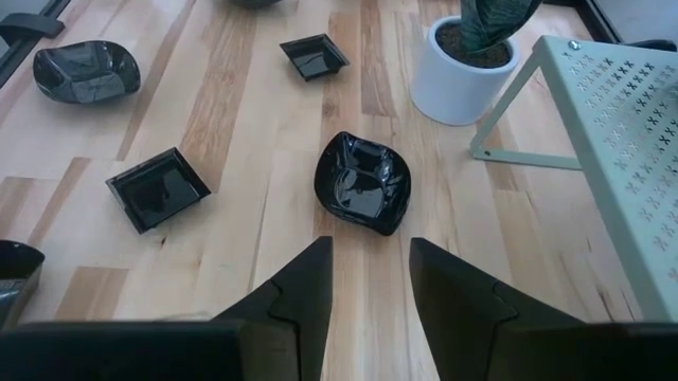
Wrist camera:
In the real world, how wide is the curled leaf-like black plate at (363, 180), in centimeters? approximately 8.4 cm
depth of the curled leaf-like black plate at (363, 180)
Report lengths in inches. approximately 12.2 in
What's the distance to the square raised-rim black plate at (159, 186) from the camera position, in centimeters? approximately 29.4 cm
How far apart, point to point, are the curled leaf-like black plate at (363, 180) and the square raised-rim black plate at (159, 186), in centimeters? approximately 17.7 cm
